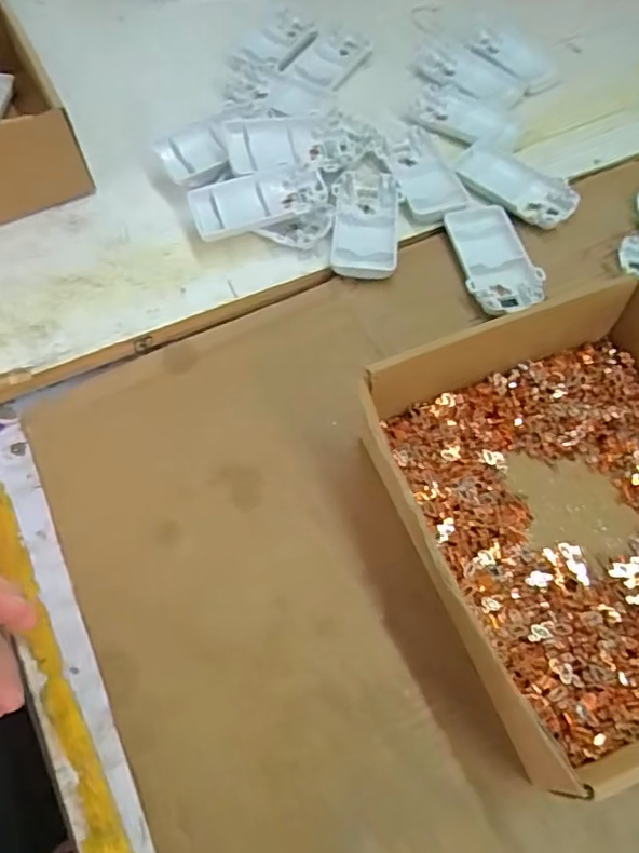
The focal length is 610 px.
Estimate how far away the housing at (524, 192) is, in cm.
46.8
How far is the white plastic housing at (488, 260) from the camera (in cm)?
43.3
